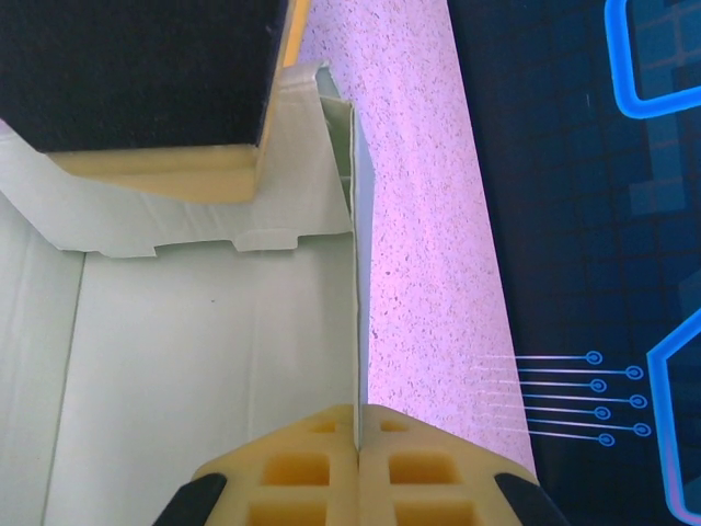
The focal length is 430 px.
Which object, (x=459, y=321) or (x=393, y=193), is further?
(x=459, y=321)

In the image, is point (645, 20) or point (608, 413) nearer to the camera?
point (645, 20)

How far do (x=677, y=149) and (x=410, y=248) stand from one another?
30.1cm

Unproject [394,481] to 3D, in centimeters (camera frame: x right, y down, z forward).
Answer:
(0.7, 3.5, 7.0)

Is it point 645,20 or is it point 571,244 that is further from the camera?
point 571,244

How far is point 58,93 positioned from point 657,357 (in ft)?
1.891

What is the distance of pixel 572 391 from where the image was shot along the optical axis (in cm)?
53.4

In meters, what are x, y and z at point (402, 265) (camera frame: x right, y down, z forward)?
(0.038, -0.001, 0.326)

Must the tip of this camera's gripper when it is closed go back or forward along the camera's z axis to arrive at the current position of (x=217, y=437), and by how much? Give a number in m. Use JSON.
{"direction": "forward", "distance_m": 0.041}

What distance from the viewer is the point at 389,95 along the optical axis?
0.336 meters

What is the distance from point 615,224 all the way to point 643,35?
184mm

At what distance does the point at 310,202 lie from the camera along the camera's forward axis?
12.3 centimetres

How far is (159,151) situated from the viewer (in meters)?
0.068

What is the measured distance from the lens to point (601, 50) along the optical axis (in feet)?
1.400

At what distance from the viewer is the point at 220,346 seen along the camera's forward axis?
0.139 meters

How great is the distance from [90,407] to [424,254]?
26.9cm

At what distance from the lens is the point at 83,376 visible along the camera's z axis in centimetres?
14.2

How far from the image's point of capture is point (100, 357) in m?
0.142

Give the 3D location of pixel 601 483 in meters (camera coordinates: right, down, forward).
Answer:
(0.320, 0.278, 0.544)

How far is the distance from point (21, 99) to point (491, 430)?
0.472 metres

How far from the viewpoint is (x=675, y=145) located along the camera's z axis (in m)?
0.416

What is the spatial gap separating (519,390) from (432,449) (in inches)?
20.66

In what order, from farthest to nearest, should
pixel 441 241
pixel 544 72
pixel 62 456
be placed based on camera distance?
pixel 544 72, pixel 441 241, pixel 62 456

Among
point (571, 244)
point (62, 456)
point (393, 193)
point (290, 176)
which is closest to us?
point (290, 176)

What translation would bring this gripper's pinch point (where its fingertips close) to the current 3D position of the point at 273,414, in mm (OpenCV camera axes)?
(-26, 11, 39)

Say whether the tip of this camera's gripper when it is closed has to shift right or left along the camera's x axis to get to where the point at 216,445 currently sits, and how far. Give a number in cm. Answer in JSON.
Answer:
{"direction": "left", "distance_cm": 4.4}

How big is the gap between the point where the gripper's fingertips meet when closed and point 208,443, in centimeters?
6.5
